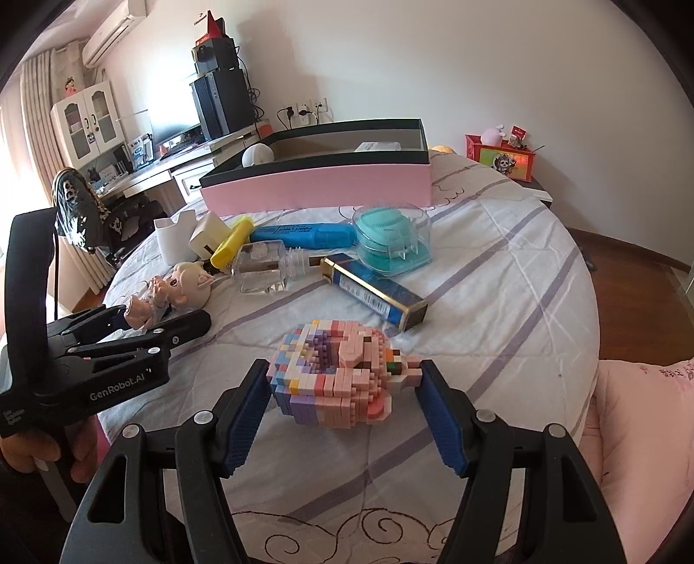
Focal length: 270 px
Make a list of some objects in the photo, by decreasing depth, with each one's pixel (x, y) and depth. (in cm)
1. red toy box: [516, 164], 96.0 cm
2. white ball: [258, 153], 29.7 cm
3. pink box: [351, 185], 25.8 cm
4. blue highlighter marker: [319, 235], 21.9 cm
5. clear glass bottle: [266, 266], 20.0 cm
6. yellow highlighter marker: [222, 259], 19.1 cm
7. small doll figurine: [189, 285], 17.6 cm

